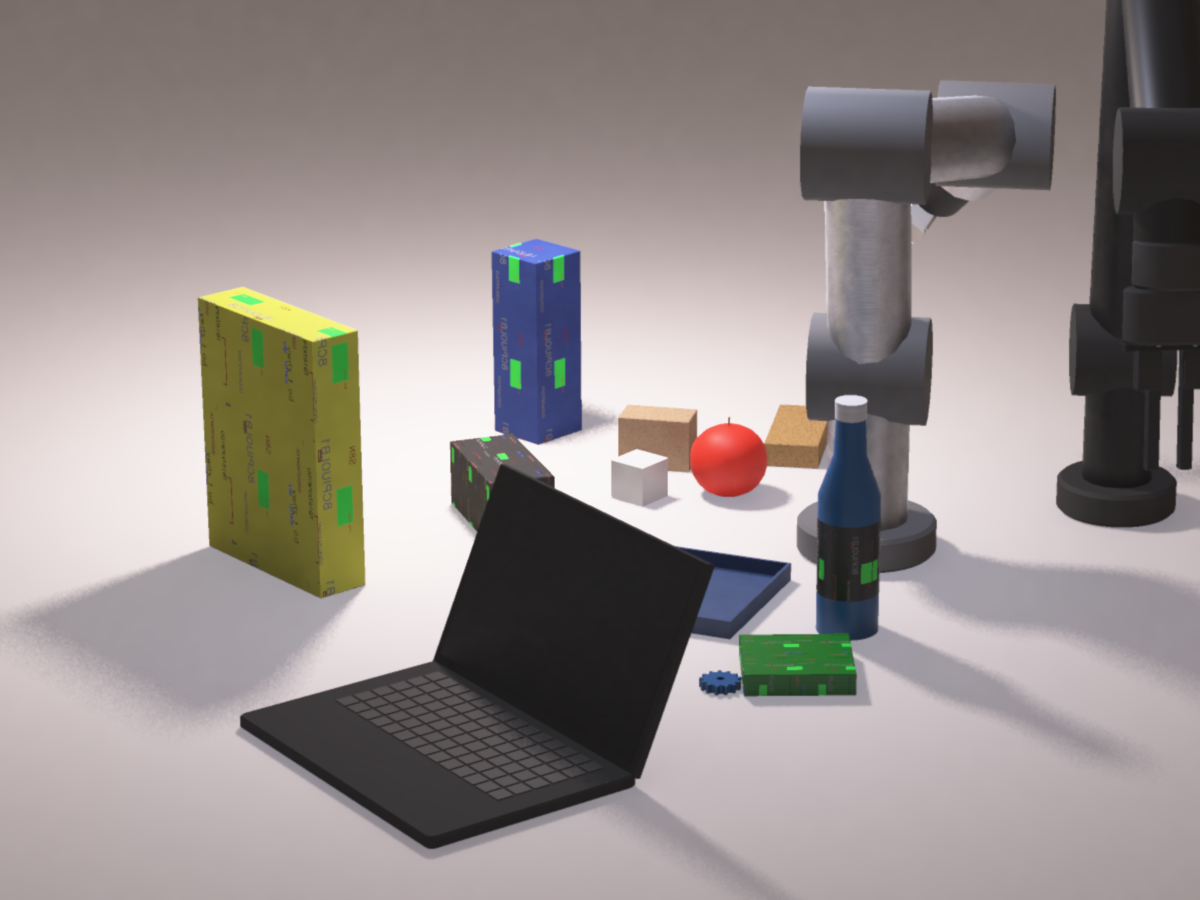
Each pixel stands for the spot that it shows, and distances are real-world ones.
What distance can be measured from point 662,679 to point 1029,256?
1.67 meters

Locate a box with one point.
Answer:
(797, 665)

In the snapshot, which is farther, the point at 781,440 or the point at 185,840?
the point at 781,440

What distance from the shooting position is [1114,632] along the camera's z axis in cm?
339.1

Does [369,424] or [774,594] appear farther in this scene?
[369,424]

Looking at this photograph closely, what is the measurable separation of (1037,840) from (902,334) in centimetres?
68.2

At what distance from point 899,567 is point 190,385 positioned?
38.61 inches

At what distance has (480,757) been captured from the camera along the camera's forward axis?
3100 mm

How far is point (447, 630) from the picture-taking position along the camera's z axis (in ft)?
10.83

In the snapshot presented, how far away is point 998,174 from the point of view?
360.4 cm

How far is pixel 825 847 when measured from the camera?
2955 millimetres

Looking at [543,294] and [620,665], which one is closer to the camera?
[620,665]

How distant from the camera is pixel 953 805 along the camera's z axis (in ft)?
9.94

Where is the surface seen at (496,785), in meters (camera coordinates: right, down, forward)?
(-0.089, 0.287, 3.043)

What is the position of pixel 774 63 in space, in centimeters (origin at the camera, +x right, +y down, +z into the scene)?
(27.6, -61.1, 561.3)

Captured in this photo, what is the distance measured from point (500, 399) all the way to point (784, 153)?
1268 mm

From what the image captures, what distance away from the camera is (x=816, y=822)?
3000 mm

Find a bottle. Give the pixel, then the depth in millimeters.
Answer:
[848,531], 3339 millimeters

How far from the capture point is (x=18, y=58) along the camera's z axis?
5.68 metres
